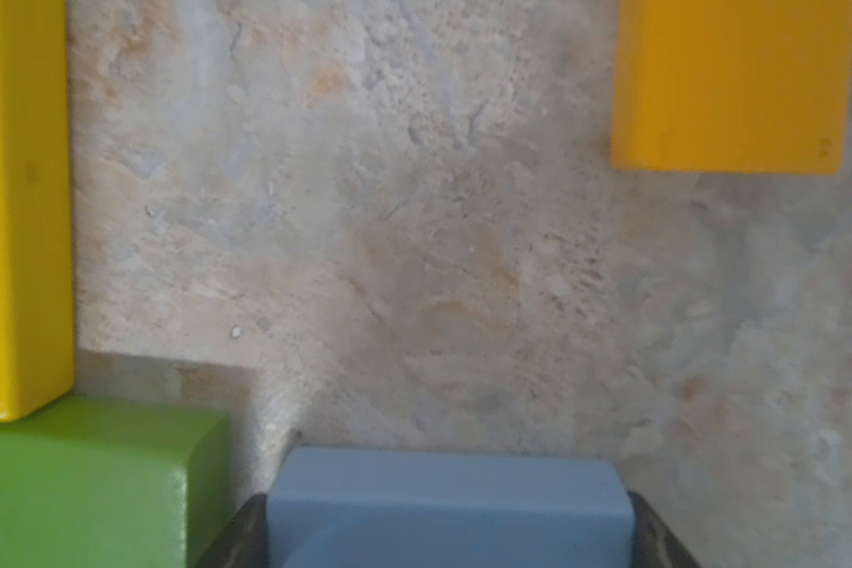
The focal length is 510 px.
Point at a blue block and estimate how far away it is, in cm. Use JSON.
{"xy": [434, 551], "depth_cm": 8.2}
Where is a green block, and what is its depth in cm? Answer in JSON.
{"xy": [72, 504], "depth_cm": 8.9}
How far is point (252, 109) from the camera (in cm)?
9.3
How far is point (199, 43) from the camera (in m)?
0.092
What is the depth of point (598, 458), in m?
0.096
